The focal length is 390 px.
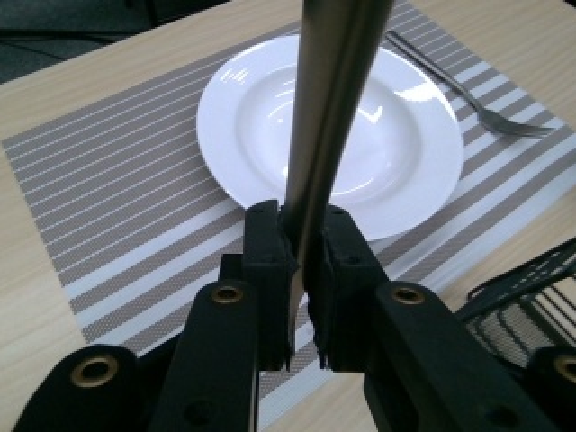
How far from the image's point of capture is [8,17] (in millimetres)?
1270

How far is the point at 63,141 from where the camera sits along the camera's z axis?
319mm

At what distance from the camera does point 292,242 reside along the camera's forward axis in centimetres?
9.2

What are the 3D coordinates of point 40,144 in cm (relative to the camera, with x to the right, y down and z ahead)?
(-20.9, -6.0, 31.5)

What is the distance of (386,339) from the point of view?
0.07 m

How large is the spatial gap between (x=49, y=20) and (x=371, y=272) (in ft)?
5.31

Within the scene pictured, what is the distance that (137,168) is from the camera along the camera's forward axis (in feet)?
1.03

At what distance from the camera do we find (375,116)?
35.5 centimetres

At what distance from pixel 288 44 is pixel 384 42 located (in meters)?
0.13

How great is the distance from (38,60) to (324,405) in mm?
1394

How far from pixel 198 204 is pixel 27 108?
0.607 feet

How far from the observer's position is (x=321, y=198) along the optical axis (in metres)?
0.08

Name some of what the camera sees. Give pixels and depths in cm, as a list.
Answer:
- white plate (411,143): 33.1 cm
- knife (332,99): 6.0 cm

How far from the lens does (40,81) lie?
0.35m

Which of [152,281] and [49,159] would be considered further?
[49,159]

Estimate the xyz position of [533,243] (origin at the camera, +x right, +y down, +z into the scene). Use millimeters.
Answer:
(195, 22, 322)

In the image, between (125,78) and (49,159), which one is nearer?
(49,159)

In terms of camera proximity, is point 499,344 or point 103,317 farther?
point 499,344
